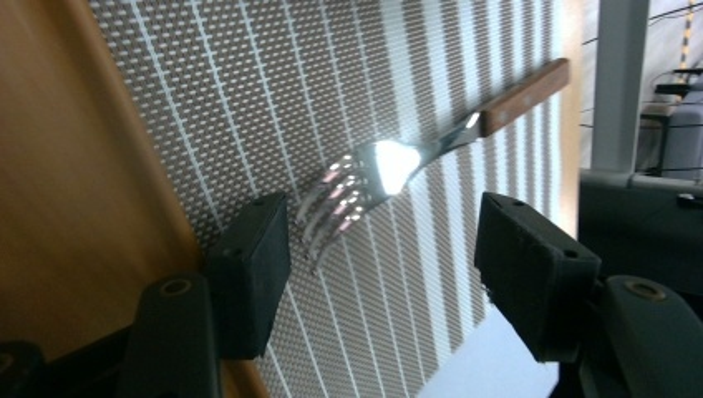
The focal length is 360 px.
Q: does the fork at (x=390, y=178) exceed 7 centimeters in distance from the camera
Write 1 for yes and 0 for no.
A: 1
Q: does the point at (x=659, y=246) exceed 56 centimeters in distance from the camera
Write 1 for yes and 0 for no.
A: 1
Q: does the point at (x=405, y=287) exceed 30 centimeters in distance from the camera
Write 1 for yes and 0 for no.
A: 0
Q: does the point at (x=282, y=272) exceed 3.8 centimeters in distance from the camera
Write 1 for yes and 0 for no.
A: 1
Q: does the point at (x=362, y=327) exceed 8 centimeters in distance from the camera
Write 1 for yes and 0 for no.
A: 1
